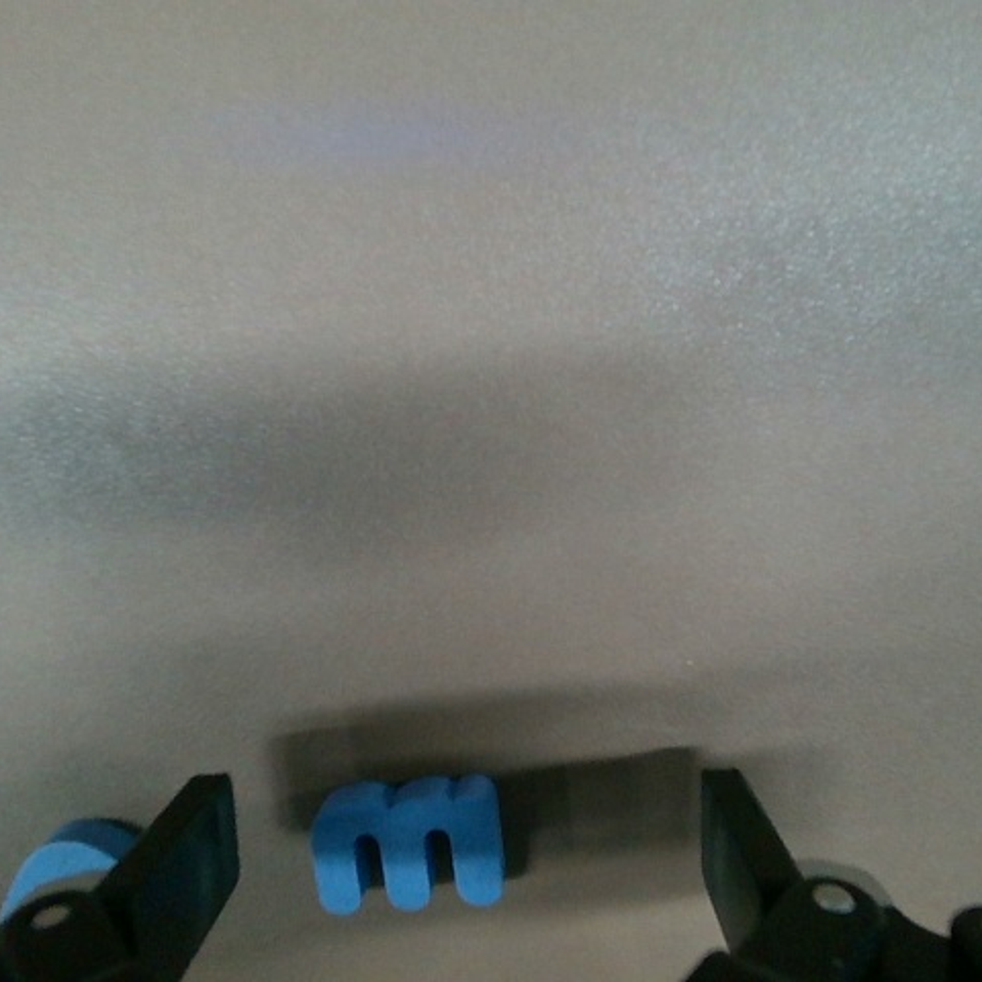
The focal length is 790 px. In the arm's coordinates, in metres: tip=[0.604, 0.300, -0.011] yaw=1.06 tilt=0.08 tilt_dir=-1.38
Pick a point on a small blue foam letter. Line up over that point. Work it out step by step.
Small blue foam letter: at (408, 839)
Spot straight below the gripper: (469, 782)
Offset right in the picture ≈ -0.010 m
Offset up in the picture ≈ -0.002 m
Picture right, in the arm's axes = (cos(yaw), sin(yaw)) = (cos(1.06), sin(1.06)) = (0.489, 0.872)
Picture up, in the arm's axes = (-sin(yaw), cos(yaw)) = (-0.872, 0.489)
Move = offset right × picture right + offset up × picture up = -0.010 × (0.489, 0.872) + (-0.002) × (-0.872, 0.489) = (-0.003, -0.010) m
Target = tip + move = (0.604, 0.300) + (-0.003, -0.010) = (0.601, 0.290) m
Distance to move = √((-0.003)² + (-0.010)²) = 0.010 m
Lined up already (within 0.02 m)? 0.010 < 0.02, so yes
